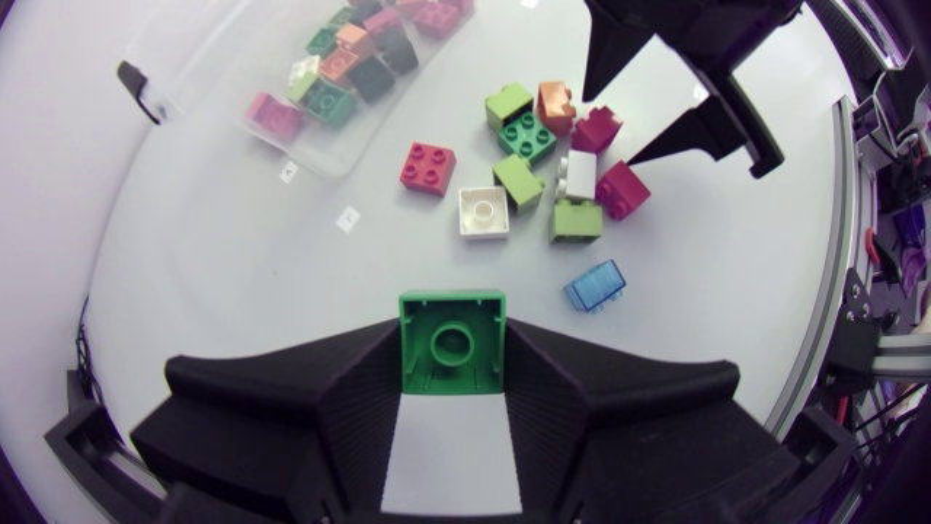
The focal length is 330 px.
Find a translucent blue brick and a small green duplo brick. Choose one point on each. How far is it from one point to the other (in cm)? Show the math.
Translucent blue brick: at (597, 288), depth ≈ 18.5 cm
Small green duplo brick: at (525, 137), depth ≈ 22.2 cm
Offset in the image plane ≈ 10.8 cm
Depth offset = 22.2 − 18.5 = 3.7 cm
Distance = √(offset in the image plane² + depth offset²) = √(10.8² + 3.7²) = 11.4 cm
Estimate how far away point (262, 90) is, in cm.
13.6
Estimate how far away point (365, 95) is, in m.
0.219
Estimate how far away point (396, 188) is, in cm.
25.2
